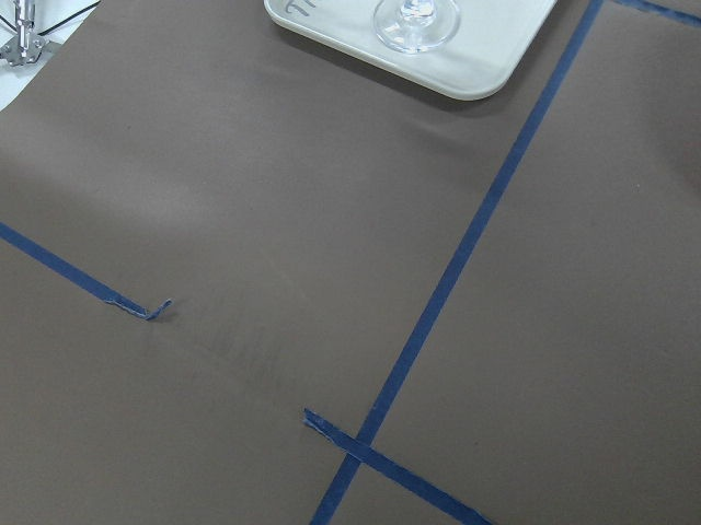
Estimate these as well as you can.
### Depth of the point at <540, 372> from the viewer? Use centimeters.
About 31.2cm.

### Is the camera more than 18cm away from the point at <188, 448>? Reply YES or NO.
YES.

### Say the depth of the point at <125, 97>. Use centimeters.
About 42.7cm.

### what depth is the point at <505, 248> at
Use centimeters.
About 34.3cm.

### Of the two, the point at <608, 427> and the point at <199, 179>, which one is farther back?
The point at <199, 179>.

